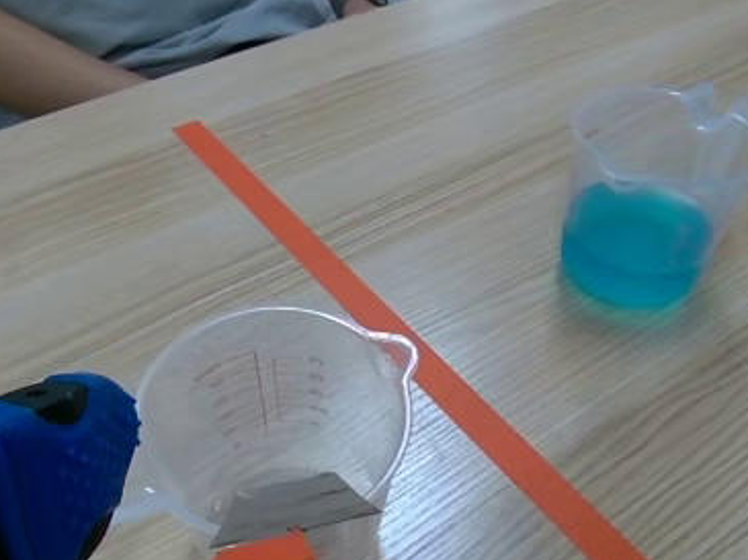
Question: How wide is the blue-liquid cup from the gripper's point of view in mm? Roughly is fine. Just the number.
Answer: 75

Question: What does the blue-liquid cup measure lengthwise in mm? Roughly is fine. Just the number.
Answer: 113

